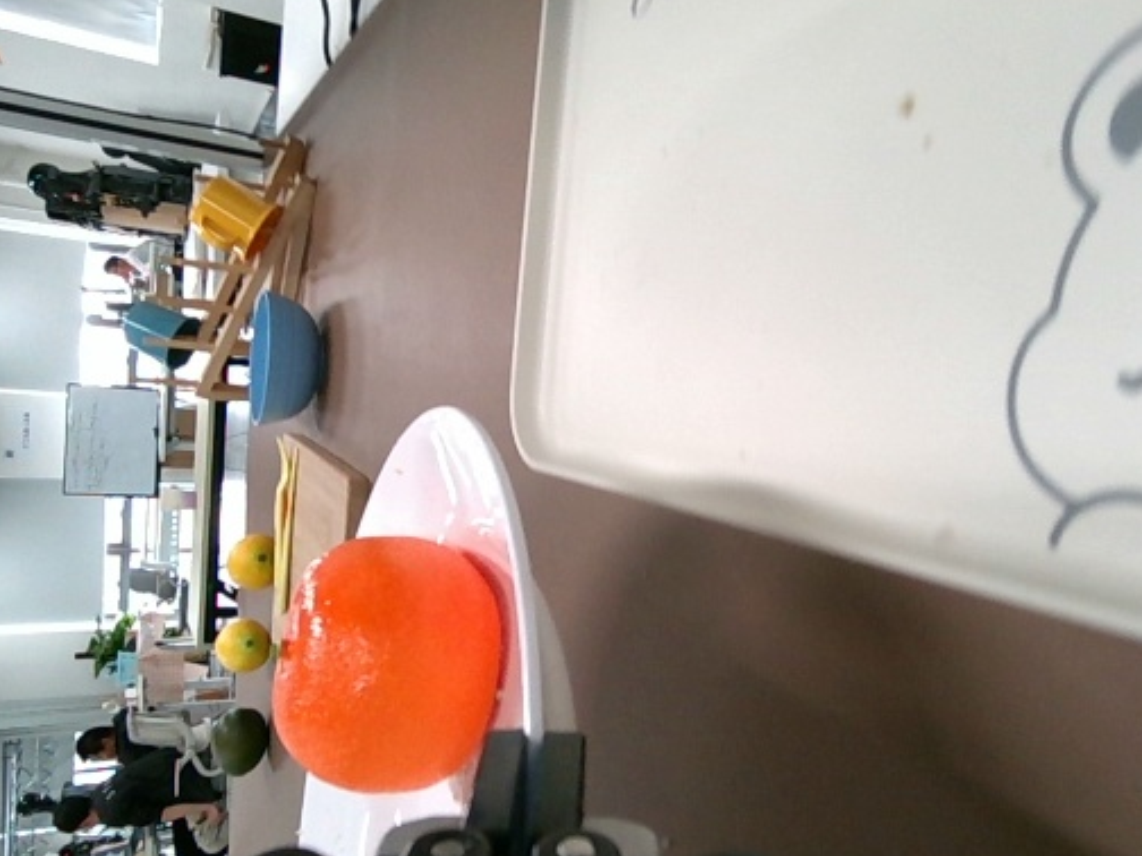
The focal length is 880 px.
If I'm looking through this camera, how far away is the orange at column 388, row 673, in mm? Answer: 221 mm
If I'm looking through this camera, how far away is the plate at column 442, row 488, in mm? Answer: 261 mm
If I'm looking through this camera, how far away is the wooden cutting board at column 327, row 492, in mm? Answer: 750 mm
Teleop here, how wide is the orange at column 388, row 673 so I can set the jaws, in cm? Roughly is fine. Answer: 6 cm
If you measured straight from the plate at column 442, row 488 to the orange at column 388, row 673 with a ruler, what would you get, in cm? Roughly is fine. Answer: 6 cm
